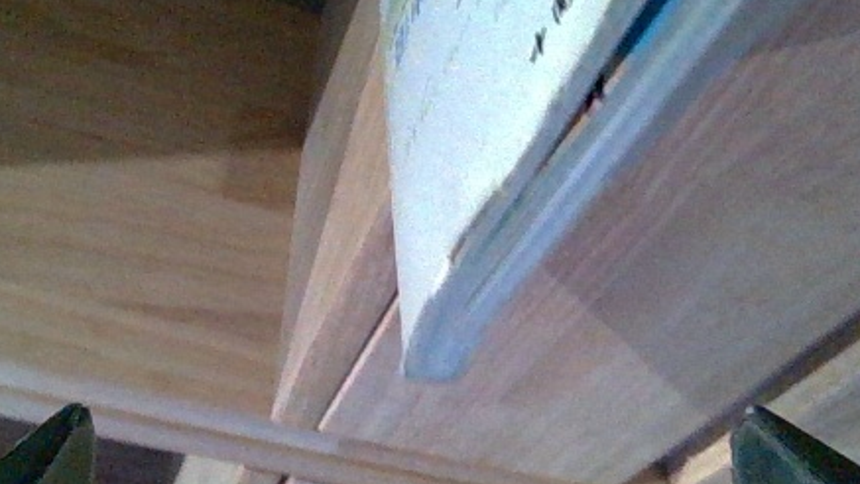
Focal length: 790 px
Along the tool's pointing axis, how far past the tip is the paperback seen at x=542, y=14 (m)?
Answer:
Something like 0.029 m.
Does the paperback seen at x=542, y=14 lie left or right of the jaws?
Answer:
Right, that's it.
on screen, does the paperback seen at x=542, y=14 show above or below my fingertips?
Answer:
In the 2D image, the paperback seen at x=542, y=14 is above the fingertips.
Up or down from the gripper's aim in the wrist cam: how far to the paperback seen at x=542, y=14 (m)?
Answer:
A correction of 0.046 m up.
